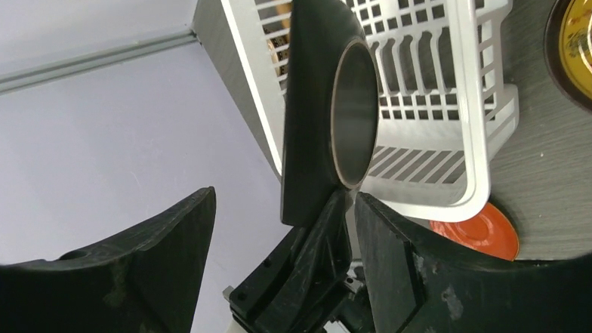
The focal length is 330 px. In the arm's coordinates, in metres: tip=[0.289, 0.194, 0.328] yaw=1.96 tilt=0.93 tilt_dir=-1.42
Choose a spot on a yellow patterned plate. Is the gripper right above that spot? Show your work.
Yellow patterned plate: at (575, 43)
Going straight down, the gripper lands at: (474, 95)
Error right in the picture ≈ 0.014 m
Error up in the picture ≈ 0.014 m
Picture right, in the arm's axes = (cos(yaw), sin(yaw)) = (cos(1.96), sin(1.96)) = (-0.379, 0.925)
Picture up, in the arm's axes = (-sin(yaw), cos(yaw)) = (-0.925, -0.379)
Move = error right × picture right + error up × picture up = 0.014 × (-0.379, 0.925) + 0.014 × (-0.925, -0.379) = (-0.018, 0.008) m
Target = tip + move = (0.289, 0.194) + (-0.018, 0.008) = (0.271, 0.202) m
Distance to move = √((-0.018)² + 0.008²) = 0.01970 m
Lined up (within 0.02 m)? 0.01970 < 0.02, so yes
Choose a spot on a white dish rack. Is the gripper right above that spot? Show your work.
White dish rack: at (430, 20)
Going straight down, the gripper lands at: (474, 95)
Error right in the picture ≈ -0.121 m
Error up in the picture ≈ 0.001 m
Picture right, in the arm's axes = (cos(yaw), sin(yaw)) = (cos(1.96), sin(1.96)) = (-0.379, 0.925)
Picture up, in the arm's axes = (-sin(yaw), cos(yaw)) = (-0.925, -0.379)
Move = error right × picture right + error up × picture up = -0.121 × (-0.379, 0.925) + 0.001 × (-0.925, -0.379) = (0.045, -0.112) m
Target = tip + move = (0.289, 0.194) + (0.045, -0.112) = (0.334, 0.082) m
Distance to move = √(0.045² + (-0.112)²) = 0.121 m
Lined up (within 0.02 m)? 0.121 ≥ 0.02, so no
